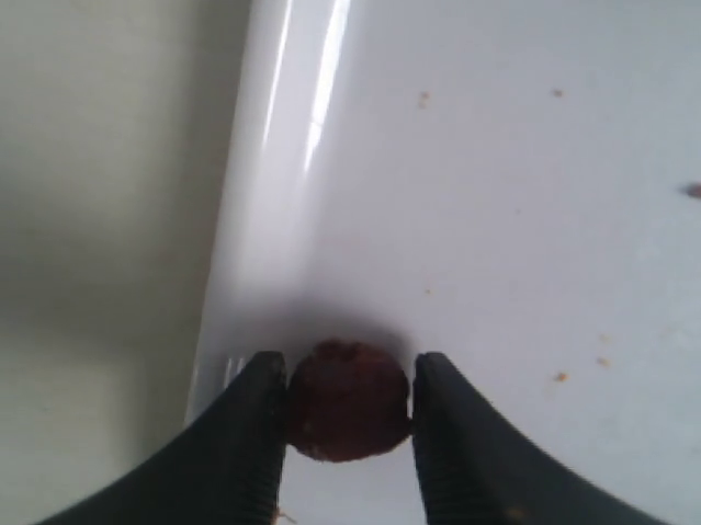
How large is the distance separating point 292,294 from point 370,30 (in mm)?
61

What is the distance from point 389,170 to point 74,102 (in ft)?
0.23

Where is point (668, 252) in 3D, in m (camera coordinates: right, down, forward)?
(0.068, -0.002, 0.117)

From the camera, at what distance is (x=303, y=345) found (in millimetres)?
133

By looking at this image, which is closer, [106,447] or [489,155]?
[489,155]

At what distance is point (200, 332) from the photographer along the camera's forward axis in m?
0.13

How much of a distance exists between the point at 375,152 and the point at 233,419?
0.200 ft

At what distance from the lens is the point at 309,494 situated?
0.15 m

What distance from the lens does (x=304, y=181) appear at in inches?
4.63

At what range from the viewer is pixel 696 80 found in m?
0.10

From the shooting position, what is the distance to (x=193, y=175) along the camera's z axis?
12.2 cm

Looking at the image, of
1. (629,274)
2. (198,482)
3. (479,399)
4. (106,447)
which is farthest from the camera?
(106,447)

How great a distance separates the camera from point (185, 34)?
11.2 cm

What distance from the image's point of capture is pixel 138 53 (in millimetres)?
114

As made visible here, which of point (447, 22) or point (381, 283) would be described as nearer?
point (447, 22)

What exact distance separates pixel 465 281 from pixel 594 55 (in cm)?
5.3

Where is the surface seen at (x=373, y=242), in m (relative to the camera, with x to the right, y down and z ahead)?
(0.005, -0.005, 0.123)

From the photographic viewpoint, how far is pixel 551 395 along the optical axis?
13.2 cm

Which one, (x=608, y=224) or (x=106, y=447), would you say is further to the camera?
(x=106, y=447)

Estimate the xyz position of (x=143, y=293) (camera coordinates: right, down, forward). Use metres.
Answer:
(-0.051, 0.008, 0.134)

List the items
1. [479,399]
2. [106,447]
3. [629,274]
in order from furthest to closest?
[106,447]
[629,274]
[479,399]

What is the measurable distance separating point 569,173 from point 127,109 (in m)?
0.10

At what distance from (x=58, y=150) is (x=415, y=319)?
91mm
